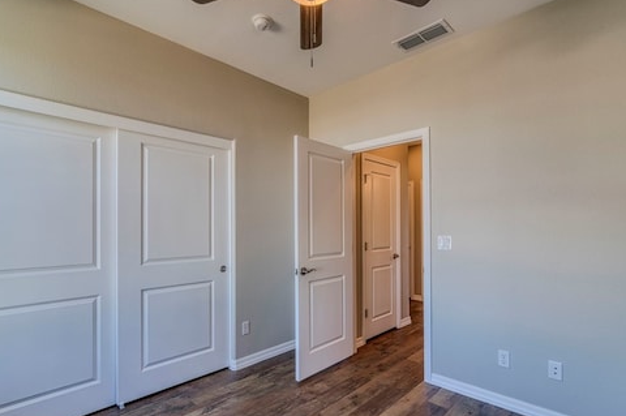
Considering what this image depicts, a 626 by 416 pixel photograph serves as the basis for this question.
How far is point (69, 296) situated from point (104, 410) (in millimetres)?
836

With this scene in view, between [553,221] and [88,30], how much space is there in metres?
3.24

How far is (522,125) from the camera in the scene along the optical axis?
2.24m

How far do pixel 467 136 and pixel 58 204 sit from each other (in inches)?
112

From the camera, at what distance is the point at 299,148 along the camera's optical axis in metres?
2.63

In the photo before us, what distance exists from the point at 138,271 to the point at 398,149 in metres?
3.27

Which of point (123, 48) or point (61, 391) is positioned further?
point (123, 48)

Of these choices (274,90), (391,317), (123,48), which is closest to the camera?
(123,48)

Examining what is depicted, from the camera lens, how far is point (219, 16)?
225 cm

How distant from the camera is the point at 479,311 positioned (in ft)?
7.75

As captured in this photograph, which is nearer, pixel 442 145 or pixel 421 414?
pixel 421 414

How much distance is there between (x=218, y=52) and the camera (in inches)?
107

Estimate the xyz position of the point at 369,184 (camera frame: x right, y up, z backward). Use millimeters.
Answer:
(628, 249, -3661)

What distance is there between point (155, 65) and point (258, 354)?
2558 mm

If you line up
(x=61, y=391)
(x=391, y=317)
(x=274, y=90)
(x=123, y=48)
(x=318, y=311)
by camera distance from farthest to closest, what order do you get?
(x=391, y=317) → (x=274, y=90) → (x=318, y=311) → (x=123, y=48) → (x=61, y=391)

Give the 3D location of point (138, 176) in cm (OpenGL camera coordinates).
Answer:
(-126, 22, -233)

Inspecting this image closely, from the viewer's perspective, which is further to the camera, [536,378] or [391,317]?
[391,317]

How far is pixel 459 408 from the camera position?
7.21 feet

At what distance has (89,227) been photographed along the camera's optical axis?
2118 millimetres

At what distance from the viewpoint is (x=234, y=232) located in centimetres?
282

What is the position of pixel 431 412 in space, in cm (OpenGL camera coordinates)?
(80, -140, -215)

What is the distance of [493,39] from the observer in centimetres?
240

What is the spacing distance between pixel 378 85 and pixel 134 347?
2924mm
